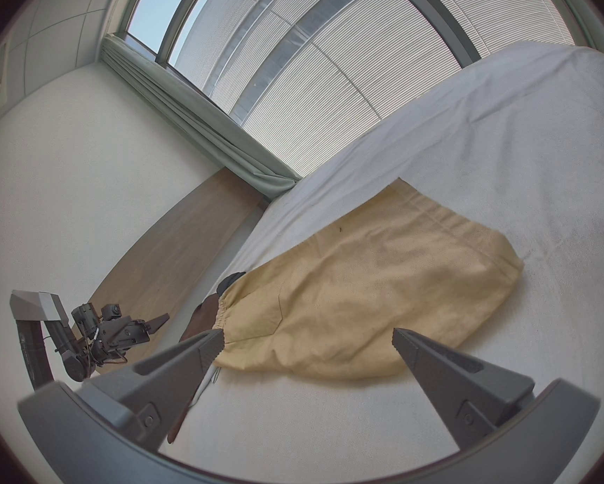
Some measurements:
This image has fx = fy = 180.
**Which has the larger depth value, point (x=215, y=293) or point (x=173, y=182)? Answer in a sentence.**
Point (x=173, y=182), it's more distant.

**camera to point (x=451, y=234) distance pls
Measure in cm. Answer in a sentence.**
It's 14.7 centimeters away.

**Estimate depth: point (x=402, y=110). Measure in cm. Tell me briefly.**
Estimated at 64.3 centimeters.

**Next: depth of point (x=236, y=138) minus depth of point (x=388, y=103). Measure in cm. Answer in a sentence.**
Point (x=236, y=138) sits 26.9 centimeters further back.

